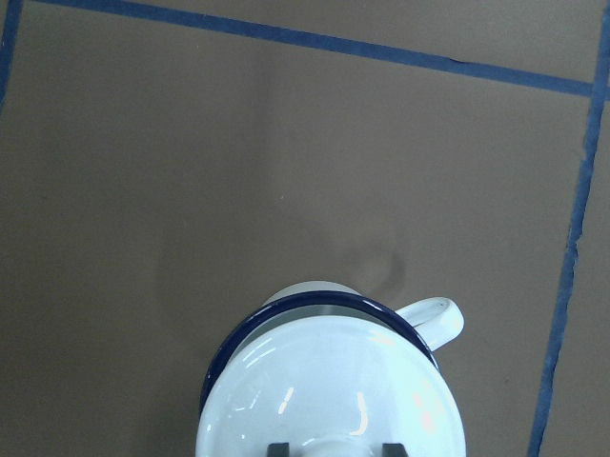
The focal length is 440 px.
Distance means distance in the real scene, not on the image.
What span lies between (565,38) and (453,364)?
0.745 feet

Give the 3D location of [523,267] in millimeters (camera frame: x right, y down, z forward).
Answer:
(144, 24, 292)

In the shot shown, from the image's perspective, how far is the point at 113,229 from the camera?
0.30 metres

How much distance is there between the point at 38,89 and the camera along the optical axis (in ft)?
0.97

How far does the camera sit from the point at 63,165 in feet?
0.97

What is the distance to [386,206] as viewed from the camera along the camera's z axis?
291 mm

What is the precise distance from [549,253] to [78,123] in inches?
12.80

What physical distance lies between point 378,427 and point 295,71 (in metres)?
0.23

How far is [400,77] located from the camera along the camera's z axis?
0.950 ft

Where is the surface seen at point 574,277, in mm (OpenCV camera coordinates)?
(179, 31, 293)

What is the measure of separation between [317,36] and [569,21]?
166 mm

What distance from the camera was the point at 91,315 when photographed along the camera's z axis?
29.6cm

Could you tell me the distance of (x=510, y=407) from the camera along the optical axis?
0.970 feet

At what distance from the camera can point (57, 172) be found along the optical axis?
0.30 m

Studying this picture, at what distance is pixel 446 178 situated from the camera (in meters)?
0.29

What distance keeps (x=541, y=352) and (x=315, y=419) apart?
8.50 inches

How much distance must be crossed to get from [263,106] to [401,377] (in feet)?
0.66

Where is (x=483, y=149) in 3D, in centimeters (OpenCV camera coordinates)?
(11.7, -5.3, 29.0)
